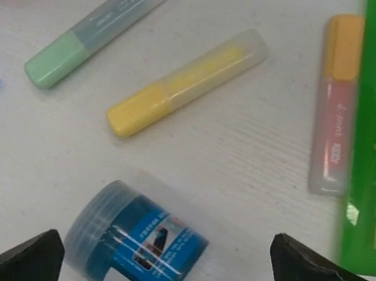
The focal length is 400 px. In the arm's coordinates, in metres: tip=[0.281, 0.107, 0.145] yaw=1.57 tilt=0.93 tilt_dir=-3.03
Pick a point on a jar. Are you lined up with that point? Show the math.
Jar: pixel (137, 253)
Going straight down, the gripper lands at: (195, 231)
Gap right in the image ≈ -0.030 m
Gap up in the image ≈ -0.012 m
Image right, in the arm's axes = (cos(yaw), sin(yaw)) = (cos(1.57), sin(1.57)) = (0.001, 1.000)
Image up, in the arm's axes = (-sin(yaw), cos(yaw)) = (-1.000, 0.001)
Move = gap right · image right + gap up · image up = -0.030 · (0.001, 1.000) + (-0.012) · (-1.000, 0.001) = (0.012, -0.030) m
New position = tip + move = (0.281, 0.107) + (0.012, -0.030) = (0.293, 0.077) m
Length of the move = √(0.012² + (-0.030)²) = 0.032 m
Lined up (within 0.02 m)? 0.032 ≥ 0.02, so no
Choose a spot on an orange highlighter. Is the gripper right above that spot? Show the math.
Orange highlighter: pixel (336, 102)
Going straight down, the gripper lands at: (195, 231)
Gap right in the image ≈ 0.088 m
Gap up in the image ≈ 0.083 m
Image right, in the arm's axes = (cos(yaw), sin(yaw)) = (cos(1.57), sin(1.57)) = (0.001, 1.000)
Image up, in the arm's axes = (-sin(yaw), cos(yaw)) = (-1.000, 0.001)
Move = gap right · image right + gap up · image up = 0.088 · (0.001, 1.000) + 0.083 · (-1.000, 0.001) = (-0.083, 0.088) m
New position = tip + move = (0.281, 0.107) + (-0.083, 0.088) = (0.198, 0.195) m
Length of the move = √((-0.083)² + 0.088²) = 0.121 m
Lined up (within 0.02 m)? 0.121 ≥ 0.02, so no
